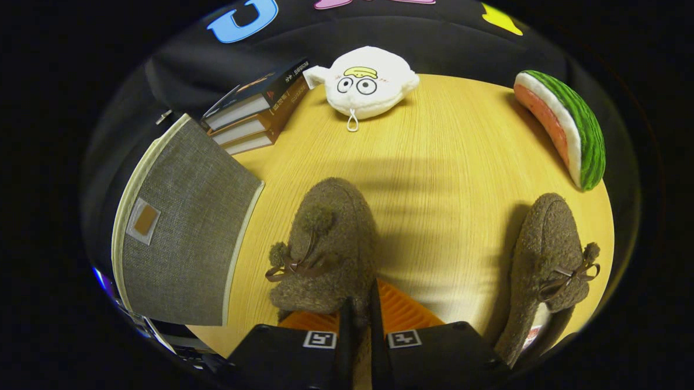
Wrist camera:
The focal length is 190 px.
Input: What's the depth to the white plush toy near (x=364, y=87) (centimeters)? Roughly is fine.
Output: 25 cm, roughly.
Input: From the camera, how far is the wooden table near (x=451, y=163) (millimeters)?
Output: It's roughly 217 mm from the lens.
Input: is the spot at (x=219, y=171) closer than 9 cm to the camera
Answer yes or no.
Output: No
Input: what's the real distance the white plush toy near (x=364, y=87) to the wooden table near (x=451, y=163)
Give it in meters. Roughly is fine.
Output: That's roughly 0.18 m.
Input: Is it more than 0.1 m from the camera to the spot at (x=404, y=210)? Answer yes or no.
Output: Yes
